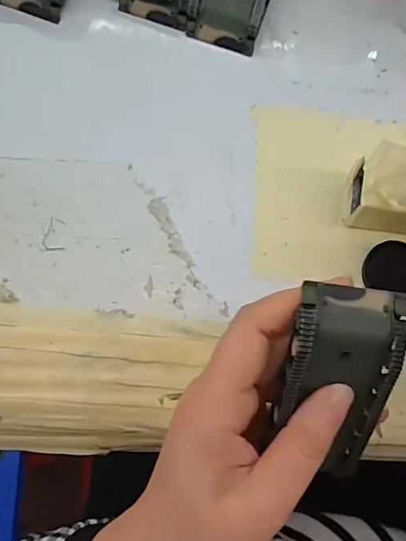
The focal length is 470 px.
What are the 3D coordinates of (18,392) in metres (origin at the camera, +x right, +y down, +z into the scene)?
(-0.097, 0.066, 0.255)

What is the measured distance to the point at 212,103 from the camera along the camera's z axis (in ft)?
0.994

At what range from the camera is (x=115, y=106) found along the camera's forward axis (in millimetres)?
304

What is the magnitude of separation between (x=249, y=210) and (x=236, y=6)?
0.409 ft

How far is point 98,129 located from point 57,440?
0.182 m

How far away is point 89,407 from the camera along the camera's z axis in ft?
0.820

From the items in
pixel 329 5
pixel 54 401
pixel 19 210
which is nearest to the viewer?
pixel 54 401

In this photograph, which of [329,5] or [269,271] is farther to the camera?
[329,5]

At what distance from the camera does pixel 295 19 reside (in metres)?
0.314

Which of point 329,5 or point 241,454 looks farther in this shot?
point 329,5

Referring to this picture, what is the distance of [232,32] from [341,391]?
0.231 meters

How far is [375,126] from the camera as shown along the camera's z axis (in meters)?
0.292

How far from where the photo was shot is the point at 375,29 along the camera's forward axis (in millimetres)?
310

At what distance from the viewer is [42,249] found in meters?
0.281

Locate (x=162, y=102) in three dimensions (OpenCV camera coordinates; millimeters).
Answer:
(-23, -100, 304)

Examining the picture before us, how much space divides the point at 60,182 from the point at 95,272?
58 mm

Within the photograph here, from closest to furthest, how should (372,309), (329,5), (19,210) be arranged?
(372,309) → (19,210) → (329,5)

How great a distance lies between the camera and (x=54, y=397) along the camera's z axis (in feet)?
0.828

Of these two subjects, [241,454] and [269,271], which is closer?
[241,454]

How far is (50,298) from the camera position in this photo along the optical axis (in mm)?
271

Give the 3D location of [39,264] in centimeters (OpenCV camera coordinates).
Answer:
(-9.1, -0.1, 27.8)

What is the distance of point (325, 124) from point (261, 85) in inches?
1.82
